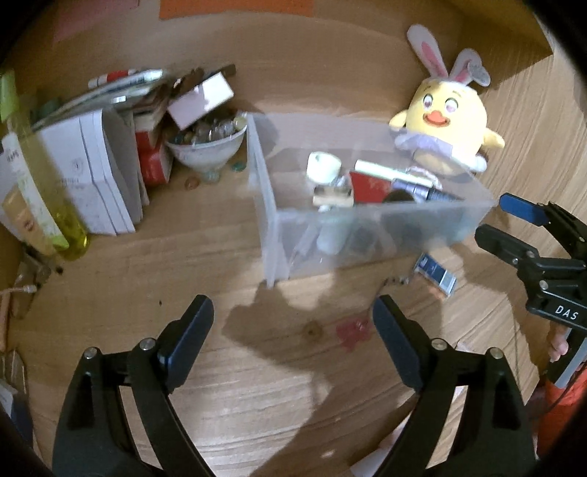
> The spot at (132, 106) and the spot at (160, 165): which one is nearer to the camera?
spot at (132, 106)
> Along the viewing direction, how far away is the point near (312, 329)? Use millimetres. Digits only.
156
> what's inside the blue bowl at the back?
the bowl is white, and it's full of small trinkets
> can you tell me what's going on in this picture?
a black gripper is over a wooden surface with a few small trinkets on it, near a clear plastic bin of odds and ends, a bowl, a bottle and a yellow plush toy with bunny ears.
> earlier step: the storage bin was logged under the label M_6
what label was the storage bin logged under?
M_6
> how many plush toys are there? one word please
one
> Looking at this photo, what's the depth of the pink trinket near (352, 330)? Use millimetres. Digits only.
157
